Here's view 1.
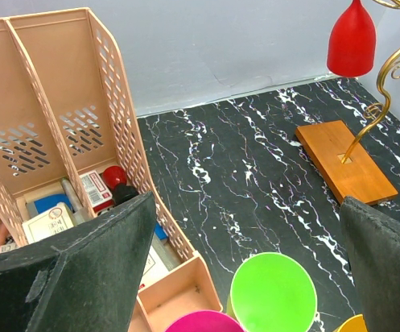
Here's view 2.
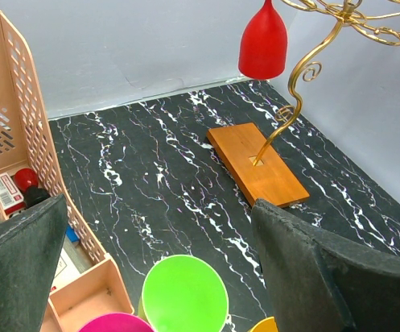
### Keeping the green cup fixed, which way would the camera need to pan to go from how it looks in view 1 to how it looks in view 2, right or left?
right

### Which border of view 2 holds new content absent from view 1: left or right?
right

